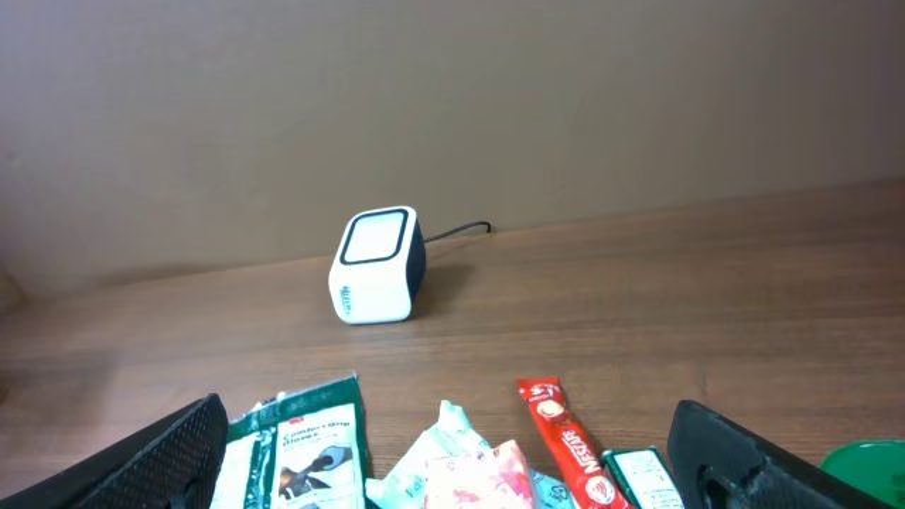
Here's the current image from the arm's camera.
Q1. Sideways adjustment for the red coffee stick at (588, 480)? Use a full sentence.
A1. Laterally, the red coffee stick at (588, 480) lies away from the gripper tips by 7.4 centimetres right.

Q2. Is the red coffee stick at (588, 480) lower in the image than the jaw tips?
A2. Yes.

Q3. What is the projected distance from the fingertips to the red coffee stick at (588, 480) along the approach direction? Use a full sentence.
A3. Ignoring sideways offset, the red coffee stick at (588, 480) is ahead of the fingertips along the tool axis by 9.8 centimetres.

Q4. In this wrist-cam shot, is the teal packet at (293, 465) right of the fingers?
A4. No

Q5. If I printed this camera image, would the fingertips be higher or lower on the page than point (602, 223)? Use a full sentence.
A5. The fingertips are lower in the camera image.

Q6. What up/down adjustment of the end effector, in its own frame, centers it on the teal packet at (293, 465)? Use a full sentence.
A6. In the gripper's own frame, the vertical correction needed to align with the teal packet at (293, 465) is 19.6 centimetres down.

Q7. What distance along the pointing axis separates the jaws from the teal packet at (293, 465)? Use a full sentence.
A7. The teal packet at (293, 465) lies ahead of the gripper tips, along the gripper axis, by 15.5 centimetres.

